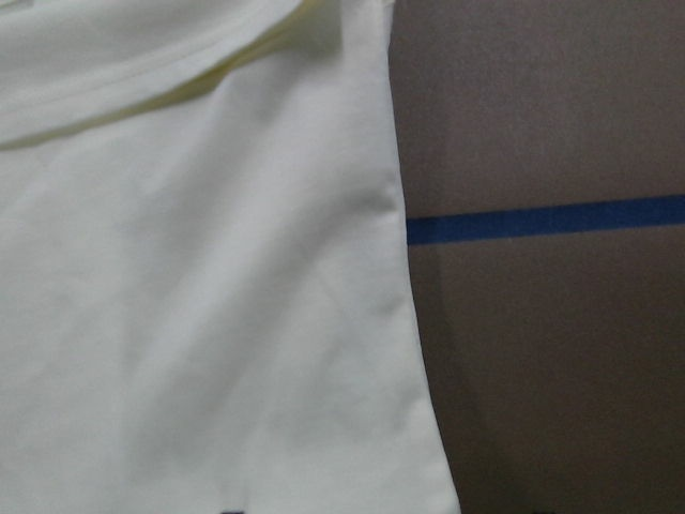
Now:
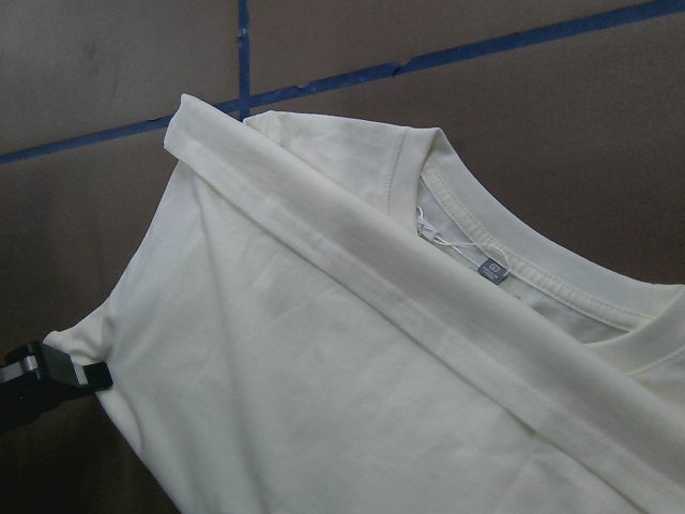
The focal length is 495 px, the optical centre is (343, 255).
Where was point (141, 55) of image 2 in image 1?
out of view
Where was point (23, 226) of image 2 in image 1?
out of view
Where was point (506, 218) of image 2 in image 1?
out of view
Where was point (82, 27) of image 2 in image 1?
out of view
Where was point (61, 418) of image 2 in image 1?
out of view
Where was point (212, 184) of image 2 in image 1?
out of view
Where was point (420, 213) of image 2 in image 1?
out of view
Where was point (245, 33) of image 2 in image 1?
out of view
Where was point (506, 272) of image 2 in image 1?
out of view
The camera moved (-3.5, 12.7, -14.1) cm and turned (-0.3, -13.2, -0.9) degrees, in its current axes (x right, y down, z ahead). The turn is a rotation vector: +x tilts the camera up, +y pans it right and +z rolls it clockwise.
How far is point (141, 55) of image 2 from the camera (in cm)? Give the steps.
Same point in image 1: out of view, so can't triangulate
Depth: about 43.3 cm
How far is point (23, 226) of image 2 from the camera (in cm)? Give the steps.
Same point in image 1: out of view, so can't triangulate
Depth: about 47.5 cm
